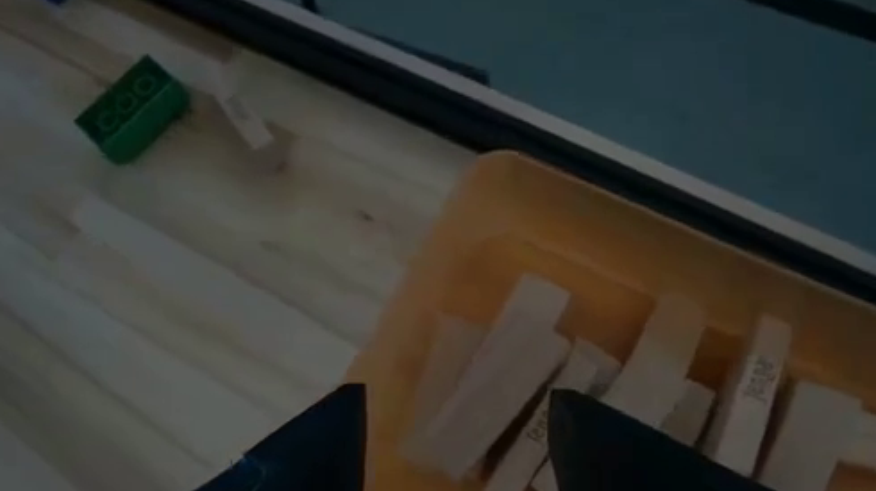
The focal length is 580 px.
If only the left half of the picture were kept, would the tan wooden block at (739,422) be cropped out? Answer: yes
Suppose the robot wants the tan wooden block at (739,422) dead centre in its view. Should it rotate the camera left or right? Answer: right
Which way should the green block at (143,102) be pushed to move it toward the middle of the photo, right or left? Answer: right
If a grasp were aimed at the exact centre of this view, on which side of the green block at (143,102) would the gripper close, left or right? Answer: right
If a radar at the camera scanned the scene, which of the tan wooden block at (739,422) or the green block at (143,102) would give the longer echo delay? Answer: the green block
